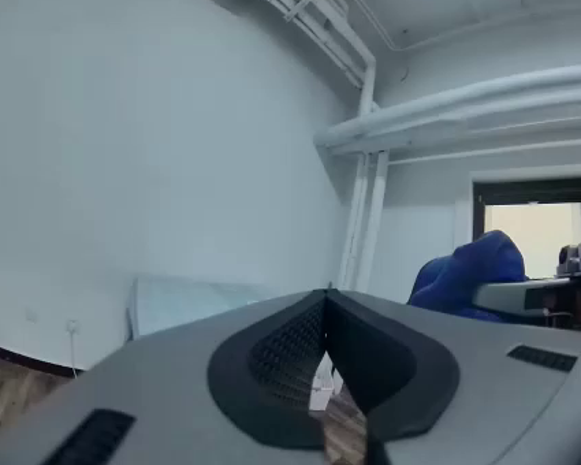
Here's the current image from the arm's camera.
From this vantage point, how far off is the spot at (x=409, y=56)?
136.4 cm
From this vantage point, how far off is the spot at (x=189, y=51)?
98.5 cm
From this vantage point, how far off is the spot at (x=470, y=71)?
93.4 cm
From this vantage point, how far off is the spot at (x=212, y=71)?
110.5 cm
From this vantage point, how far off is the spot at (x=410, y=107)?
95.8 cm
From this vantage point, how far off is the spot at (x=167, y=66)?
94.2 cm
